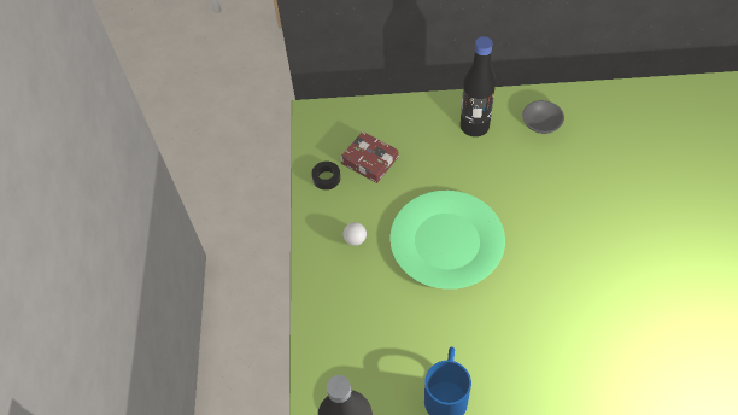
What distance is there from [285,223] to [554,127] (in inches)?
36.52

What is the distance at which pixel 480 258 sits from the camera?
4.540ft

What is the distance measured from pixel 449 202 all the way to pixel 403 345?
11.70 inches

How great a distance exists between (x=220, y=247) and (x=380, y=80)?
2.379ft

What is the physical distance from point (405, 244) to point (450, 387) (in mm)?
278

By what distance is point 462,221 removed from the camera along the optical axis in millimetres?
1433

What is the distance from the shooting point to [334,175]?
1.49 metres

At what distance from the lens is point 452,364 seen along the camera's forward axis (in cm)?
120.2

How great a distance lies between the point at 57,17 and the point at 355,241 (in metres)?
0.61

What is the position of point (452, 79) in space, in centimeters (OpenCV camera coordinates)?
(19.4, -29.6, 177.9)

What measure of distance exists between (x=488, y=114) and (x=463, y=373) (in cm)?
53.9

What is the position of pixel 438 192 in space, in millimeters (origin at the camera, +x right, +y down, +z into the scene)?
(131, -29, 1458)

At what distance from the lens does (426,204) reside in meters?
1.45

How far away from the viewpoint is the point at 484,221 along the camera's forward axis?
1.42 m

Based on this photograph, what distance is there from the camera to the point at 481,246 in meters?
1.40

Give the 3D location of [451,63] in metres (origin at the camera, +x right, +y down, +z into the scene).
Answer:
(0.186, -0.324, 1.735)

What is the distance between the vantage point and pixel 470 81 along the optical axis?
56.18 inches

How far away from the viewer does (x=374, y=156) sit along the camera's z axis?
1496 mm
